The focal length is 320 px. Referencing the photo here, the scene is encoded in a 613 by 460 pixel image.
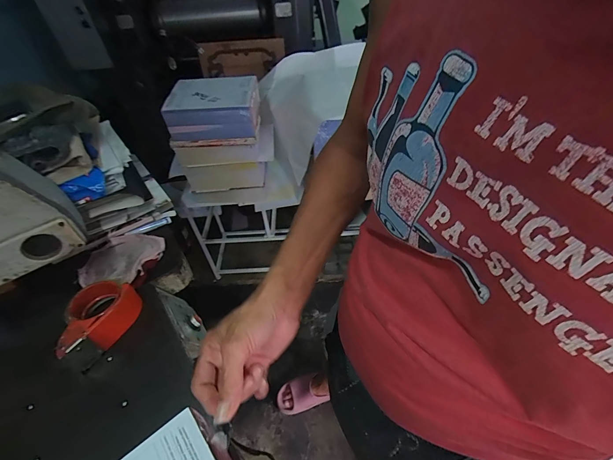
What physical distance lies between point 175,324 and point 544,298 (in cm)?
55.3

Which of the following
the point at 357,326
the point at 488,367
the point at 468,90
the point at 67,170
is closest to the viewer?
the point at 468,90

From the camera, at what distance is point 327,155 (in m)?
0.424

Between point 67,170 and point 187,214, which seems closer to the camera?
point 67,170

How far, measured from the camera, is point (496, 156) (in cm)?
16.8

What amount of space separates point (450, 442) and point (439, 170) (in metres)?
0.276

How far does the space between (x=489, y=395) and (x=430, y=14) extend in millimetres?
271

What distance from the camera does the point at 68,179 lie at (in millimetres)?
598

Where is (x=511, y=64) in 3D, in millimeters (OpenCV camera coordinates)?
(102, -82, 156)

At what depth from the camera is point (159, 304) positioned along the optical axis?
59.1 cm

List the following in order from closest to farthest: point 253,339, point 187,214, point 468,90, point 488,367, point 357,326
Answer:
1. point 468,90
2. point 488,367
3. point 253,339
4. point 357,326
5. point 187,214

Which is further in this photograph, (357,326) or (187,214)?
(187,214)

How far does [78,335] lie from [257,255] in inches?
58.30

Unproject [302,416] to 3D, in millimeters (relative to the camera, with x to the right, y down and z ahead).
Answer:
(-16, 724, 1223)

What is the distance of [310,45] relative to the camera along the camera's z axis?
5.753 ft

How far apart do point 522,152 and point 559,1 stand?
2.59 inches

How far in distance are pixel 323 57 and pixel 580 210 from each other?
4.509ft

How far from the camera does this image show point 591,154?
136mm

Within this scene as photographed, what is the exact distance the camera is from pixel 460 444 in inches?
12.00

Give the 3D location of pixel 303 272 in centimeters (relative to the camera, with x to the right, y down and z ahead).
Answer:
(-0.3, 4.8, 35.9)

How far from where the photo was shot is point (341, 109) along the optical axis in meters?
1.231

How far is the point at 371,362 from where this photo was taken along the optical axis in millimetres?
323

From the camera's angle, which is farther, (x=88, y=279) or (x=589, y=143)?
(x=88, y=279)
